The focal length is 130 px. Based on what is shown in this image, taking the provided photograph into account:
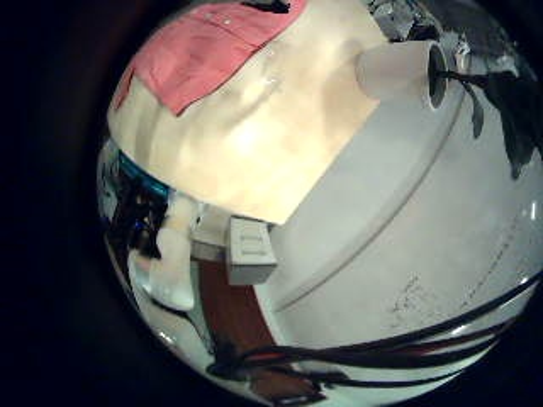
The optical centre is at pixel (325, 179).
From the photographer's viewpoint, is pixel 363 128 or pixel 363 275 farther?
pixel 363 128

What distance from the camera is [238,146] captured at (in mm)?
258

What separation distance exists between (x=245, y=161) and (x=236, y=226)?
3.578ft

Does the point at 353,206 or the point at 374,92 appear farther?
the point at 353,206

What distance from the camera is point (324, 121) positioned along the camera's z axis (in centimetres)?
33.8

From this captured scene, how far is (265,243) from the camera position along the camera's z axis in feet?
3.53

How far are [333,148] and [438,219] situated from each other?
0.61 metres

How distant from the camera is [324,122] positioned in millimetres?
341

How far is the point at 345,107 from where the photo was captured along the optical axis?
13.55 inches

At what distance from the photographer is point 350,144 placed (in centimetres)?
99.7

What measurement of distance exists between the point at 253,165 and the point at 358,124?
0.35 metres

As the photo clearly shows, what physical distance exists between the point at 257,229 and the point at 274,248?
26.8 centimetres

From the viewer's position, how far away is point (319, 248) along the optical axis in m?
0.85

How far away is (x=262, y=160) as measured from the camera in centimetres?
30.6

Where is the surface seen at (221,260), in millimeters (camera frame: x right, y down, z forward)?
(-1323, 1027, 1128)

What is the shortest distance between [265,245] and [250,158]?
1.09m

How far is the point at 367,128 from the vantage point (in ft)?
3.10

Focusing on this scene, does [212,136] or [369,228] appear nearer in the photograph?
[212,136]

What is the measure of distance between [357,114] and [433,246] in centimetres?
68.1

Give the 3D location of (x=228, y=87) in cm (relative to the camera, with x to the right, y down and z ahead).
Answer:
(-20.3, -19.2, 18.2)

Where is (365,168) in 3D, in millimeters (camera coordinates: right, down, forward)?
(273, -73, 846)

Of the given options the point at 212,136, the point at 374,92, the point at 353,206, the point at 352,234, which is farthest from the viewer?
the point at 353,206

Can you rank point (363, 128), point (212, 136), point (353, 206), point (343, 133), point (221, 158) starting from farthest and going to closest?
point (363, 128), point (353, 206), point (343, 133), point (221, 158), point (212, 136)
